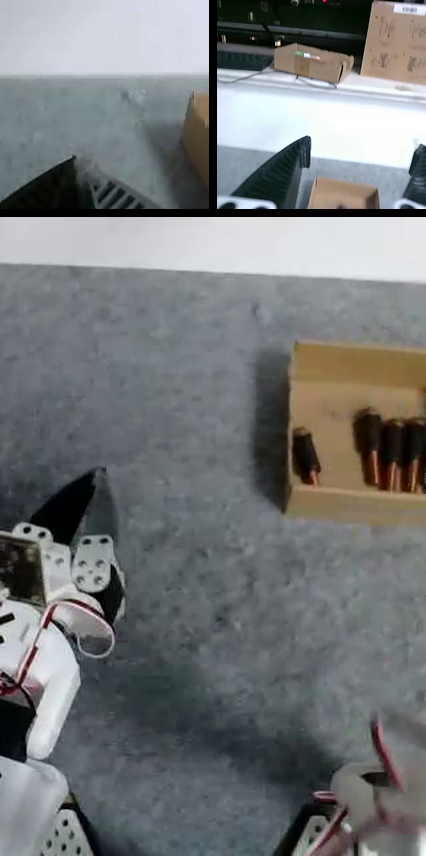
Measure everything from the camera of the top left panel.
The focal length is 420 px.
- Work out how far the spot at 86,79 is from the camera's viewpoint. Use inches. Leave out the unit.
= 18.9
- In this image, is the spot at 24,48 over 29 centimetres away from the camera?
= Yes
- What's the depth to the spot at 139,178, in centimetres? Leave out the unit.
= 34.4
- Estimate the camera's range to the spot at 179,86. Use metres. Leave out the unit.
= 0.490
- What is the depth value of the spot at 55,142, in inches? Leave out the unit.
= 14.6
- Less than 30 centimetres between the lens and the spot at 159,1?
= No
